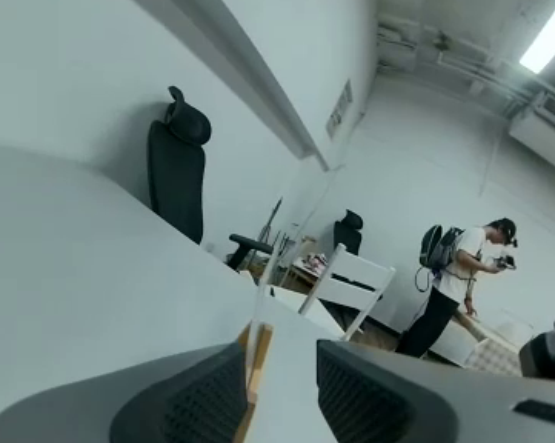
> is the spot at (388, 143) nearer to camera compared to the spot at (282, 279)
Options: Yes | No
No
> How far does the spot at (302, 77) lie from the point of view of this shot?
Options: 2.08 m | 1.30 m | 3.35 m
1.30 m
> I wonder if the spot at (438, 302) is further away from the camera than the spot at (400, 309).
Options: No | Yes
No
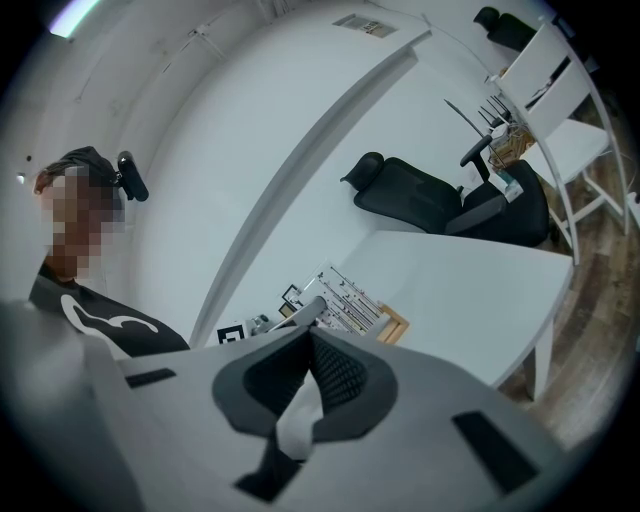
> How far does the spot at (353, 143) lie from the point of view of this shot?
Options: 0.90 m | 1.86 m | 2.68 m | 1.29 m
0.90 m
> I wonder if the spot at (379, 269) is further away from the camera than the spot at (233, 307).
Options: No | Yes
No
